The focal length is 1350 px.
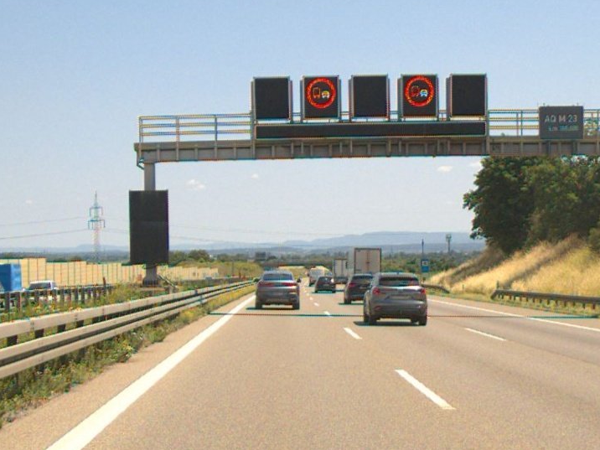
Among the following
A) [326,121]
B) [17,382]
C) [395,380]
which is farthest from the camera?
[326,121]

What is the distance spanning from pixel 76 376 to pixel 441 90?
117 ft

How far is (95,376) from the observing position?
1933 cm

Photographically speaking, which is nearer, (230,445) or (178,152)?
(230,445)

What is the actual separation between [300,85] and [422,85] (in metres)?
4.76

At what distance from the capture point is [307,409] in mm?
15040

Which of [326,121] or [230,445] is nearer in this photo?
[230,445]

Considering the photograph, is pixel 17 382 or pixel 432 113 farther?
pixel 432 113

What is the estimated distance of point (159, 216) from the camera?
52.8 metres

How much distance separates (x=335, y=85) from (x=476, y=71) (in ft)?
18.1

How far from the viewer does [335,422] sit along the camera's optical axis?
45.1ft

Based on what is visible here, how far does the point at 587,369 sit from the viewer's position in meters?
22.0

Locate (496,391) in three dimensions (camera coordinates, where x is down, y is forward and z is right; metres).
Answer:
(2.07, 17.55, 2.56)

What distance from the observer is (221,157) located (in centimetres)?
5320

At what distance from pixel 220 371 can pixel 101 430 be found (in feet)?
25.7

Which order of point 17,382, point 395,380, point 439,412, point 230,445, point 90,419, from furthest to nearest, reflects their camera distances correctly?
1. point 395,380
2. point 17,382
3. point 439,412
4. point 90,419
5. point 230,445

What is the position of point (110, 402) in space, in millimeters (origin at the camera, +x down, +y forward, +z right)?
(1971, 15676, -2207)

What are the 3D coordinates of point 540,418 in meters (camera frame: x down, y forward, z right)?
(1.98, 14.43, 2.58)

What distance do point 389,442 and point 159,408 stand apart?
3784mm

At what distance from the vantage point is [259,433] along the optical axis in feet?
41.9

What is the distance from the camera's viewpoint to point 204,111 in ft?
173

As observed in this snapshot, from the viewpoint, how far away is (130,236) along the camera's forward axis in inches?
2074

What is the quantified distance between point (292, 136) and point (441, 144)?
19.3 feet
